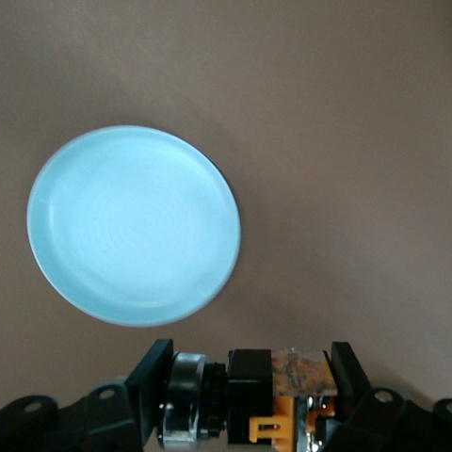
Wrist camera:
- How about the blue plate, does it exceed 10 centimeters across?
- yes
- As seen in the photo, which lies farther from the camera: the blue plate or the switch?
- the blue plate
